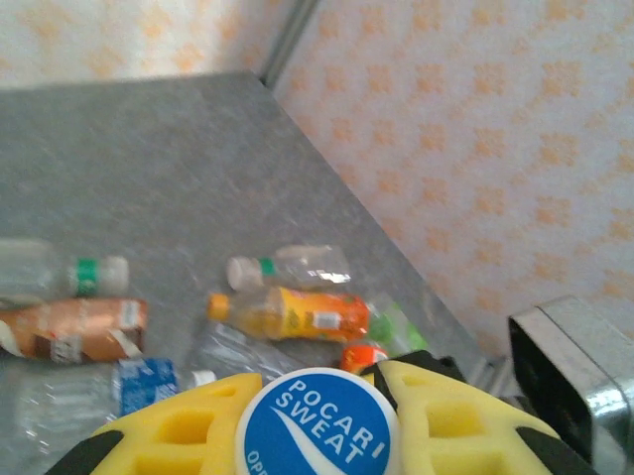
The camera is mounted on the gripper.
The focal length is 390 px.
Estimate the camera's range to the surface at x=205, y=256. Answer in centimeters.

About 50.8 centimeters

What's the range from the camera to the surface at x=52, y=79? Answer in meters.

About 0.526 meters

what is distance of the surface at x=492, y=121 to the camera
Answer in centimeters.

About 59.8 centimeters

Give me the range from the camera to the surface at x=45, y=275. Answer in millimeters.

About 357 millimeters

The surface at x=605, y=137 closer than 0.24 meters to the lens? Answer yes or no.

No

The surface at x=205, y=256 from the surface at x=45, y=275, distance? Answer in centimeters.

About 18.6 centimeters

